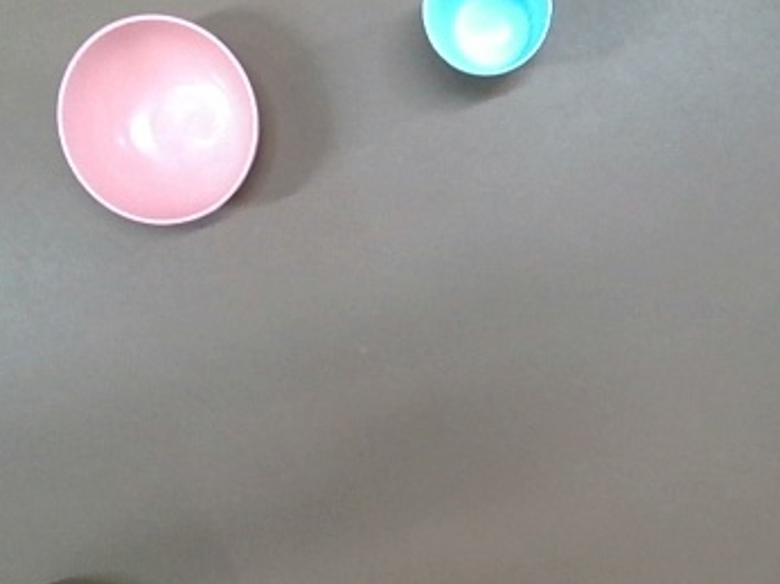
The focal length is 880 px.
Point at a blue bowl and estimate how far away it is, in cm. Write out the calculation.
Pixel: (488, 10)
Edges: (422, 9), (551, 9)
Size in the image = 551 - 422 = 129 px
Physical size ≈ 8.2 cm
Distance from the camera = focal length · physical size / size in the image = 880 · 8.2 / 129 = 55.9 cm
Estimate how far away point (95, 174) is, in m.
0.601
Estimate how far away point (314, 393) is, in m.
0.652
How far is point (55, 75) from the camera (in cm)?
62.3
